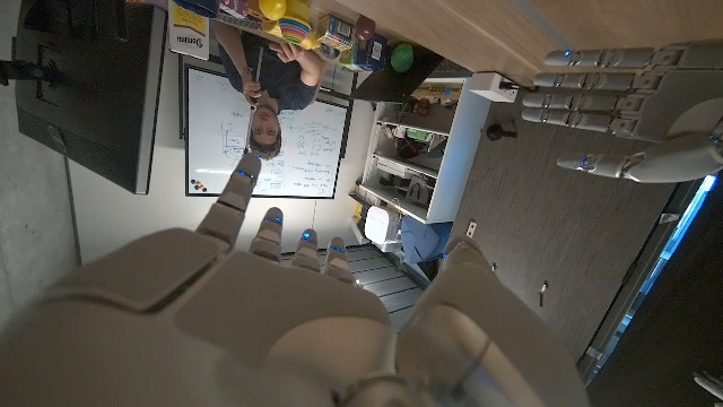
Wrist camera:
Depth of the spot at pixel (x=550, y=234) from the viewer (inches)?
58.6 in
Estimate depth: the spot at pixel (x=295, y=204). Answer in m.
2.536 m
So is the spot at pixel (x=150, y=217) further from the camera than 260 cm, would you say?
Nope
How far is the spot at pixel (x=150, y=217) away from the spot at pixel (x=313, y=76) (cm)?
173.4 cm
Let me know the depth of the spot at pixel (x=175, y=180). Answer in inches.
78.3 in
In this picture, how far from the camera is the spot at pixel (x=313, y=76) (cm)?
127.2 cm
